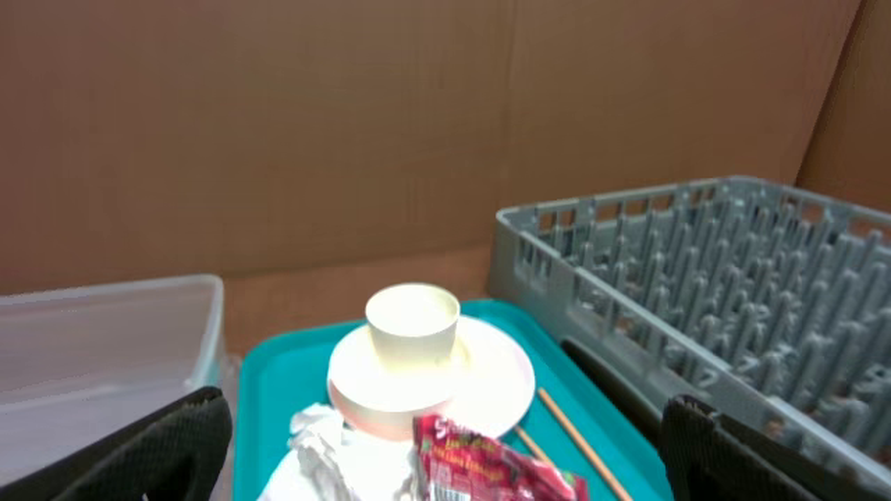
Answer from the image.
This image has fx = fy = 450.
Q1. To grab the teal tray at 286,363, do I steer left or right?
A) right B) left
A1. B

Q2. What is the depth value of the cup at 412,311?
A) 0.19 metres B) 0.38 metres C) 0.05 metres D) 0.10 metres
A2. B

Q3. How far left or right should I steer the arm to line up with the cup at 412,311?
A) right by 0.03 metres B) left by 0.03 metres
A3. B

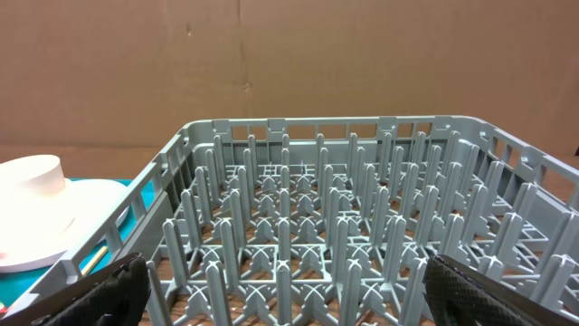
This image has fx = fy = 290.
Q4. To grab the dish rack at 318,203, do I steer left or right?
A) right B) left
A4. A

Q5. What is the depth value of the dish rack at 318,203?
A) 0.43 metres B) 3.16 metres C) 0.83 metres D) 1.62 metres
A5. A

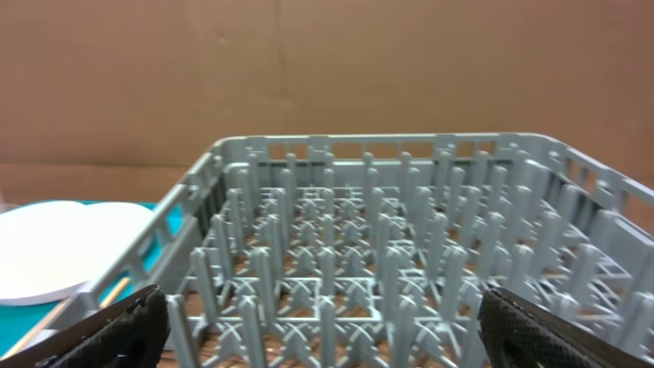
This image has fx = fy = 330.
Q6. To grab the dish rack at 341,279, do I steer left or right?
A) right B) left
A6. A

Q7. What is the depth value of the dish rack at 341,279?
A) 0.67 metres B) 0.18 metres C) 0.34 metres
A7. C

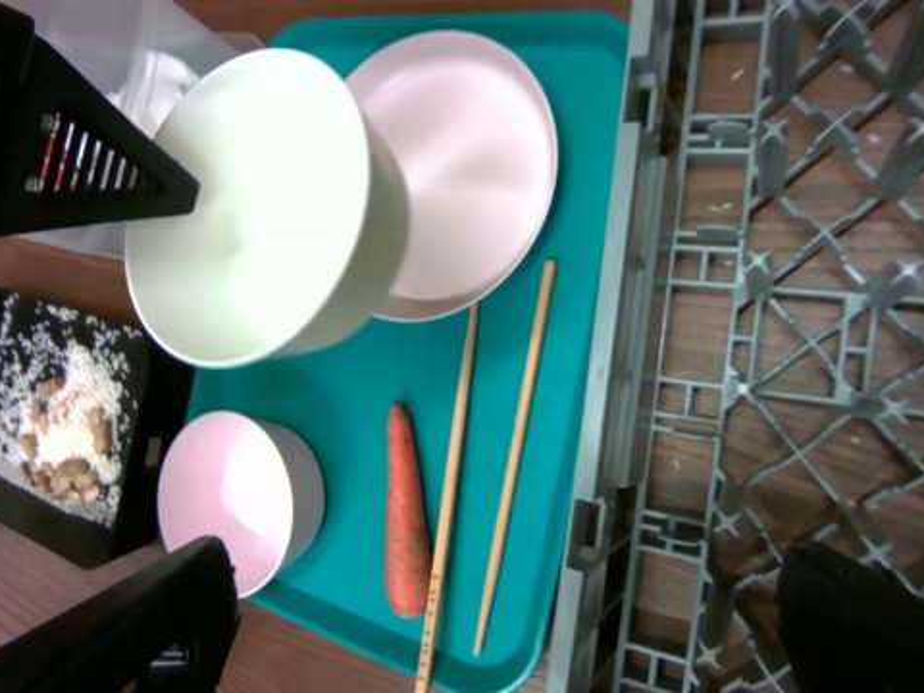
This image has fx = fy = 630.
Q8. To grab the carrot at 407,545, do I steer left or right?
A) right B) left
A8. B

Q9. What is the depth value of the teal tray at 326,393?
A) 0.23 metres B) 0.12 metres C) 0.43 metres D) 0.06 metres
A9. C

